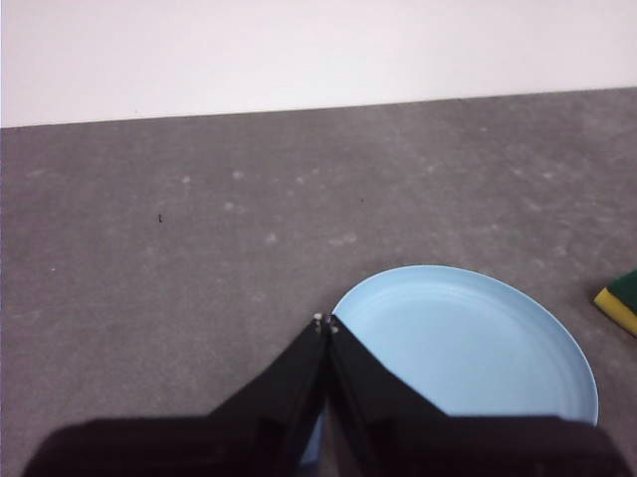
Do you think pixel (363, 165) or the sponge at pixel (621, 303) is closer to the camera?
the sponge at pixel (621, 303)
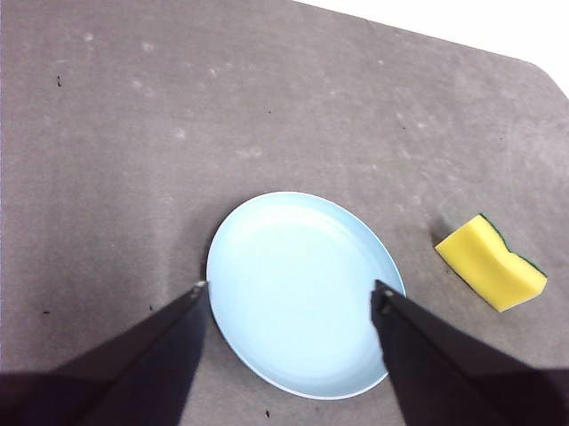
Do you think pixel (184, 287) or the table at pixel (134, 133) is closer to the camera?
pixel (184, 287)
